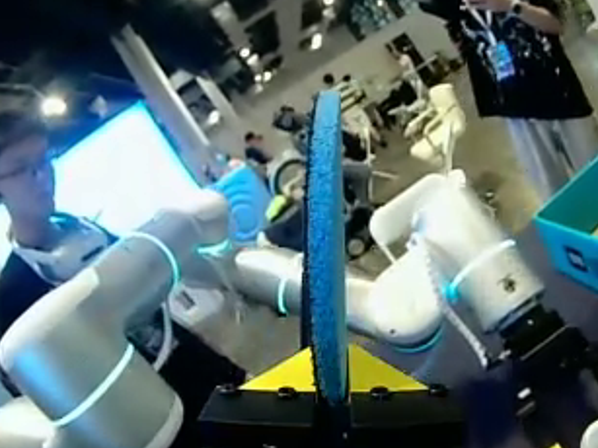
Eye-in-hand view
The depth of the surface at column 106, row 336 is 35.8 cm.
For the surface at column 170, row 49 versus the surface at column 431, row 310, the deeper object is the surface at column 170, row 49.
The picture puts the surface at column 542, row 374 at a depth of 36.7 cm.
Taking depth into account, the surface at column 458, row 279 and the surface at column 49, row 343 are 44.4 cm apart.
